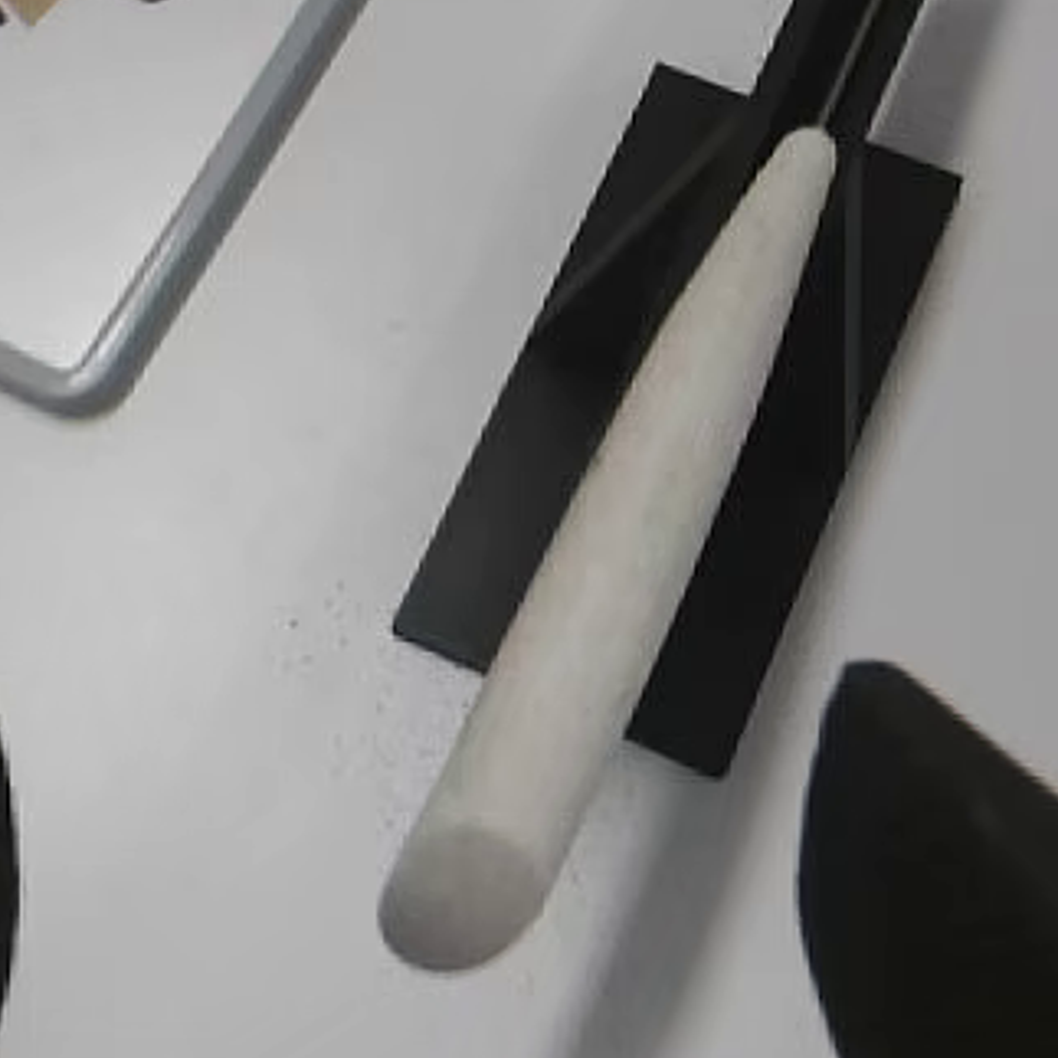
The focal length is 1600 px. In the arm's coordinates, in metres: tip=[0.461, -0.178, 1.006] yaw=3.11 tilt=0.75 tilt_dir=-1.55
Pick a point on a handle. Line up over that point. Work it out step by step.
Handle: at (483, 853)
Spot straight below the gripper: (441, 873)
Error right in the picture ≈ 0.006 m
Error up in the picture ≈ 0.002 m
Picture right, in the arm's axes = (cos(yaw), sin(yaw)) = (cos(3.11), sin(3.11)) = (-1.000, 0.032)
Picture up, in the arm's axes = (-sin(yaw), cos(yaw)) = (-0.032, -1.000)
Move = error right × picture right + error up × picture up = 0.006 × (-1.000, 0.032) + 0.002 × (-0.032, -1.000) = (-0.006, -0.002) m
New position = tip + move = (0.461, -0.178) + (-0.006, -0.002) = (0.455, -0.180) m
Length of the move = √((-0.006)² + (-0.002)²) = 0.006 m
Lined up before the move (within 0.02 m)? 0.006 < 0.02, so yes
